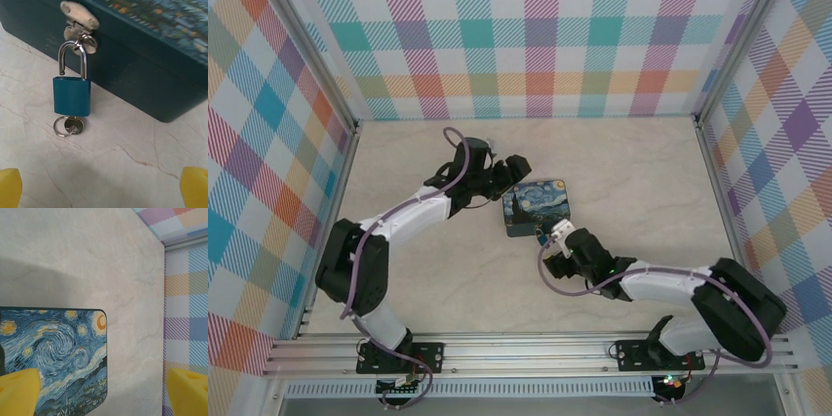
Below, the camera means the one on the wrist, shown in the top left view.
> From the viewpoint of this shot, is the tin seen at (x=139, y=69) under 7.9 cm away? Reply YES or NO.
NO.
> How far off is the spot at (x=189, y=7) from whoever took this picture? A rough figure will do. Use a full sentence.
In this image, the depth of the spot at (x=189, y=7) is roughly 10 cm.
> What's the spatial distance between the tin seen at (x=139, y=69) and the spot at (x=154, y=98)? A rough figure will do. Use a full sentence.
The spot at (x=154, y=98) lies at a distance from the tin seen at (x=139, y=69) of about 3 cm.
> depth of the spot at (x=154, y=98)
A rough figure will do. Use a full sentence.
The spot at (x=154, y=98) is at a depth of 13 cm.
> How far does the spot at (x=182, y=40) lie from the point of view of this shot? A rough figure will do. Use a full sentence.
Seen from the camera, the spot at (x=182, y=40) lies at a depth of 9 cm.
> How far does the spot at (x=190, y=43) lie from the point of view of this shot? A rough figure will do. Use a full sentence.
The spot at (x=190, y=43) is at a depth of 9 cm.
